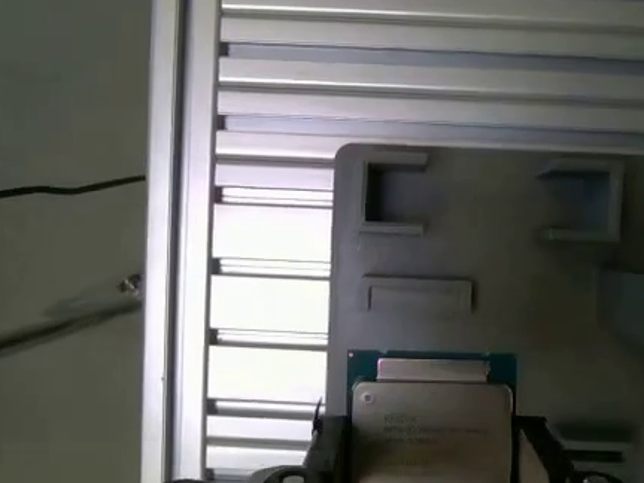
How far away from the viewer does the grey moulded tray @ column 547, row 297 sit? Round it.
0.31 m
The spot at column 133, row 105 is less than 0.76 m from camera, true? Return a boolean.
False
Tell me the distance between the cpu @ column 431, row 437 and the grey moulded tray @ column 547, row 297. Round it.
0.18 m
Checking: how far is the cpu @ column 431, row 437 from my camera right now? Round it.
0.15 m
The spot at column 629, row 72 is how far from the camera? Round it.
0.30 m
